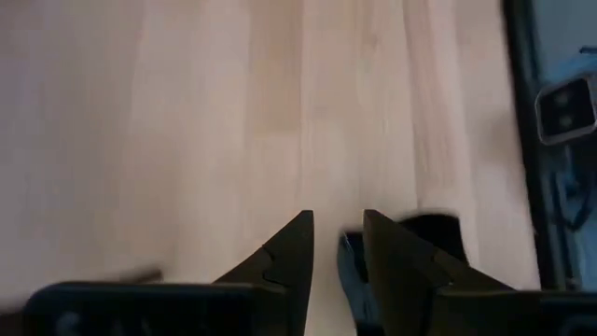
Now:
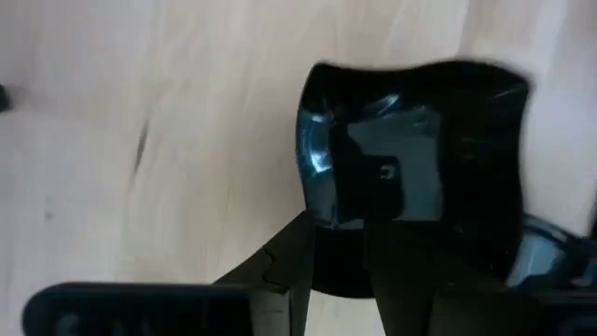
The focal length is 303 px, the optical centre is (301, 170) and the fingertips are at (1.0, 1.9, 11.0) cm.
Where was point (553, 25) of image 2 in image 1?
[467, 174]
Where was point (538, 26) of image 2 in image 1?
[459, 176]
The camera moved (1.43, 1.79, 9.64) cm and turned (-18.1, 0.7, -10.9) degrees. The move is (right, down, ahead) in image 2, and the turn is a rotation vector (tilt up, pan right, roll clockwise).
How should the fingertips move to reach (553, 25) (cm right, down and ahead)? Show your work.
Same point in image 1: (467, 174)
Lens distortion: small
Corrected for the turn = (467, 174) rotated by (18.1, -0.7, 10.9) degrees = (473, 109)
Disparity in y = 109 - 25 = 84 px
Pixels from centre = 109 - 170 = -61 px
Depth = (focal length × move down - pixels from centre × move ahead) / disparity = (303 × 1.79 - (-61) × 9.64) / 84 = (542.37 - (-588.04)) / 84 = 1130.41 / 84 = 13.5 cm
Right of the camera ≈ 11.4 cm
Down from the camera ≈ -6.5 cm
Offset = (right, down, depth) - fingertips = (11.4, -6.5, 13.5) - (1.0, 1.9, 11.0) = (10.4, -8.4, 2.5) cm
If I closed now, would that point be between the fingertips? no
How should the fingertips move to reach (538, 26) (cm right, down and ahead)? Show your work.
Same point in image 1: (459, 176)
Lens distortion: small
Corrected for the turn = (459, 176) rotated by (18.1, -0.7, 10.9) degrees = (464, 109)
Disparity in y = 109 - 26 = 83 px
Pixels from centre = 109 - 170 = -61 px
Depth = (focal length × move down - pixels from centre × move ahead) / disparity = (303 × 1.79 - (-61) × 9.64) / 83 = (542.37 - (-588.04)) / 83 = 1130.41 / 83 = 13.6 cm
Right of the camera ≈ 10.8 cm
Down from the camera ≈ -6.6 cm
Offset = (right, down, depth) - fingertips = (10.8, -6.6, 13.6) - (1.0, 1.9, 11.0) = (9.8, -8.5, 2.6) cm
If I closed now, would that point be between the fingertips? no
